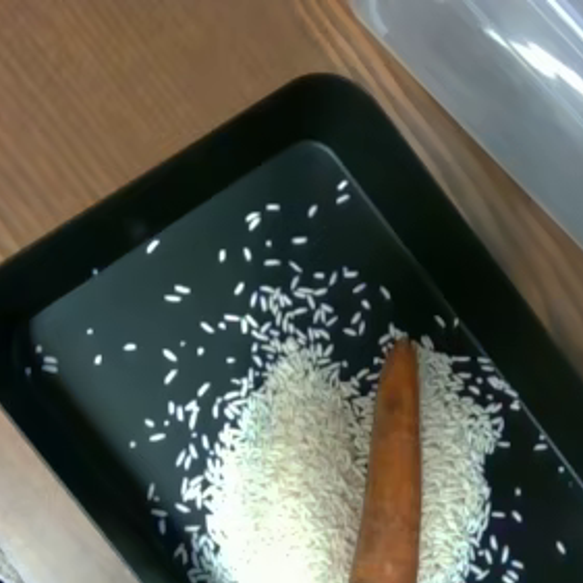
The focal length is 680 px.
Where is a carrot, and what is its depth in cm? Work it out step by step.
Pixel: (384, 569)
Endpoints: (365, 495), (421, 501)
Apparent span = √((421 - 365)² + (501 - 495)²) = 56 px
Real span ≈ 2.3 cm
Depth = focal length · real span / apparent span = 680 · 2.3 / 56 = 27.9 cm
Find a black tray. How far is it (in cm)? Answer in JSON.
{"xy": [316, 137], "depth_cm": 30.4}
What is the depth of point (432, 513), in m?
0.30
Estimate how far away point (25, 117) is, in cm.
28.3
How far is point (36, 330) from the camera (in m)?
0.27
